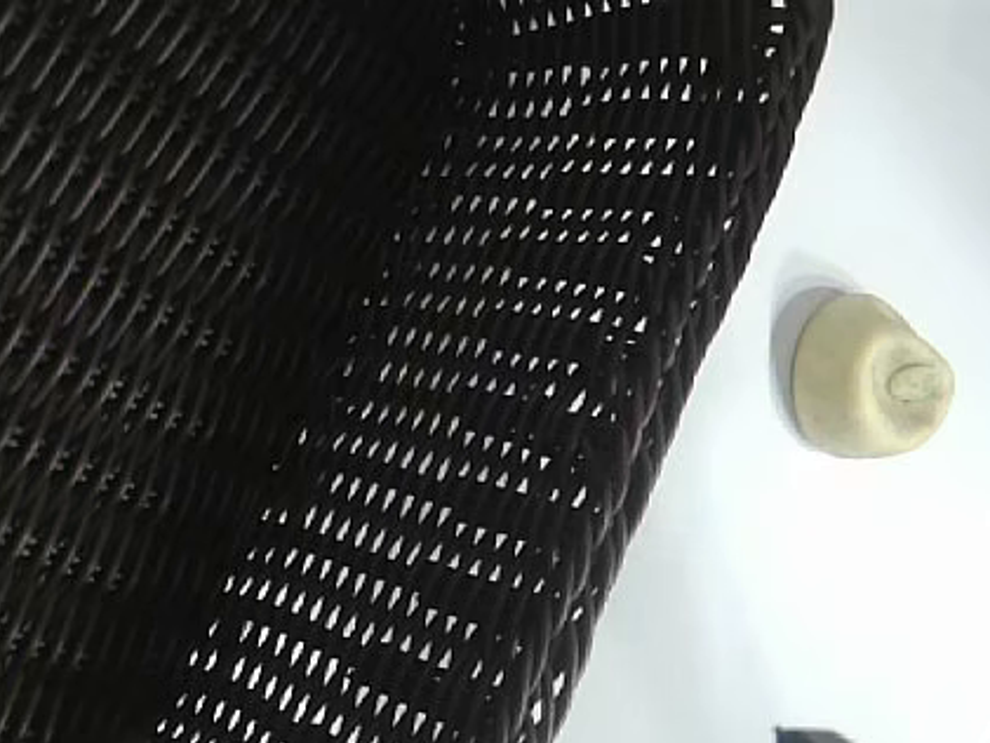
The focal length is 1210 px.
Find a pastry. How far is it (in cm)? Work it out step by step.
Position in the image: (859, 375)
Edge pixels: (802, 332), (922, 441)
Size in pixels = √((922 − 802)² + (441 − 332)²) = 162 px
Physical size ≈ 5.8 cm
Distance from the camera = focal length × physical size ÷ size in pixels = 1210 × 5.8 ÷ 162 = 43.3 cm
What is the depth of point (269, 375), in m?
0.323
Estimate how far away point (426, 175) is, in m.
0.343
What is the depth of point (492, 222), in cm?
31.8
